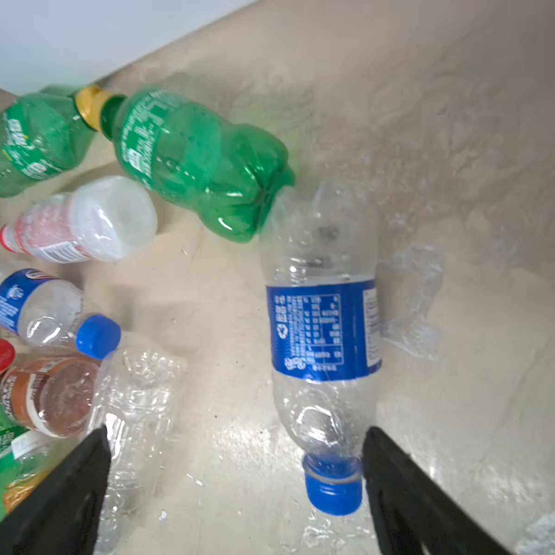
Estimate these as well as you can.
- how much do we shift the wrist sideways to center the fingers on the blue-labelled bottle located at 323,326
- Best guess: 41 millimetres to the right.
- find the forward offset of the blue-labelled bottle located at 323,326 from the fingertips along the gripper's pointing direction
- About 54 millimetres, forward only.
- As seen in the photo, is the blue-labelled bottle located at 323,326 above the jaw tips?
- Yes.
